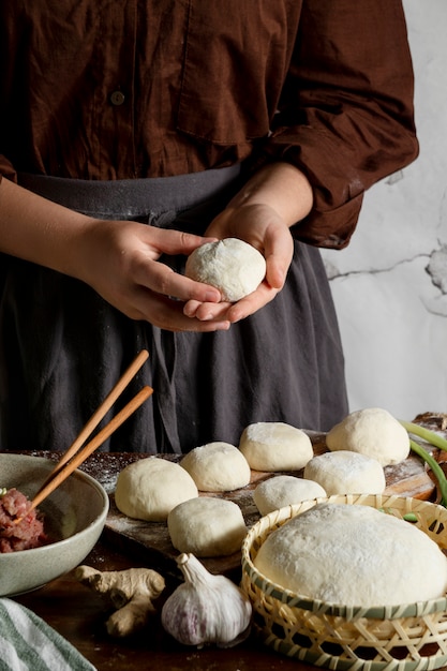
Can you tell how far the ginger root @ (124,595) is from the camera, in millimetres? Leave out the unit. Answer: 942
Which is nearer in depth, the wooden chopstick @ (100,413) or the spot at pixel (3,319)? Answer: wooden chopstick @ (100,413)
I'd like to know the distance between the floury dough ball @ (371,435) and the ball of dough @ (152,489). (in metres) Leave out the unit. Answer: 0.213
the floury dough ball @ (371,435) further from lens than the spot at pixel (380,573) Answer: Yes.
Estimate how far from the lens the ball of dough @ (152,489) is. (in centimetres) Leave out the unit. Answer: 108.7
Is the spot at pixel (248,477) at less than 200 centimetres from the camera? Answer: Yes.
